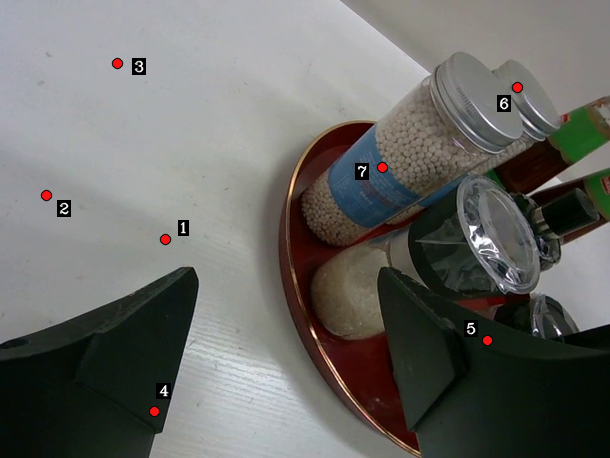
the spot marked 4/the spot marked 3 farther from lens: The spot marked 3.
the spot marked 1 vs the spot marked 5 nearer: The spot marked 5.
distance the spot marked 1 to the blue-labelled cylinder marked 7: 14.0 centimetres.
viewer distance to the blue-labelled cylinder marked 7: 22.5 centimetres.
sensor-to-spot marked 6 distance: 23.0 centimetres.
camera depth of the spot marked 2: 20.3 centimetres.
